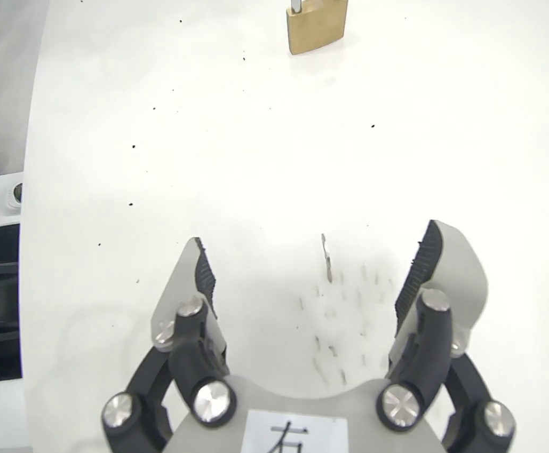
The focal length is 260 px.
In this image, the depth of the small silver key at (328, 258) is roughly 158 mm.
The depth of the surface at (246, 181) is 178 mm.
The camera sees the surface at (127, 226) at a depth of 185 mm.
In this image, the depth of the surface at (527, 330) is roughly 134 mm.
